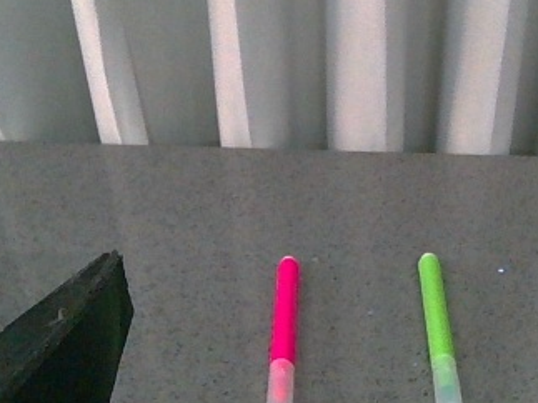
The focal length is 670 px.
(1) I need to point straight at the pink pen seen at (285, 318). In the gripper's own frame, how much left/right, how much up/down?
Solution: 4.2 centimeters left, then 26.4 centimeters down
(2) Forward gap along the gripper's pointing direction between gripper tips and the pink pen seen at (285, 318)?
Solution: 24.3 centimeters
